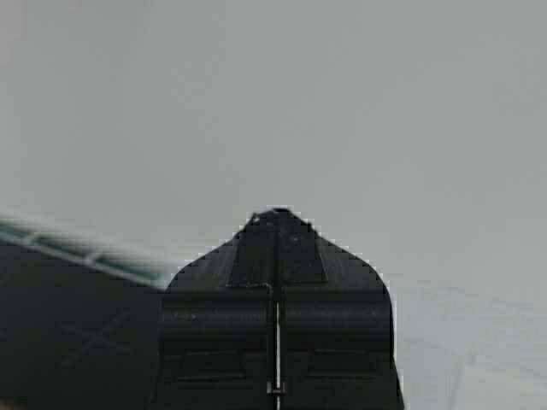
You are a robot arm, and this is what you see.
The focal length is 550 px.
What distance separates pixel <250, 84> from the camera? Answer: Maybe 68.8 centimeters.
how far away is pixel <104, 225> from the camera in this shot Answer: Somewhere near 94.1 centimeters.
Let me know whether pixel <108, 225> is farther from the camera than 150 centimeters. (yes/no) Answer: No.
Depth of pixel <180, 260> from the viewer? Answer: Approximately 88.1 centimeters.
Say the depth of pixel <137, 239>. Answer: Somewhere near 91.6 centimeters.
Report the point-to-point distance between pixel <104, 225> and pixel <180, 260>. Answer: I get 16.3 centimeters.
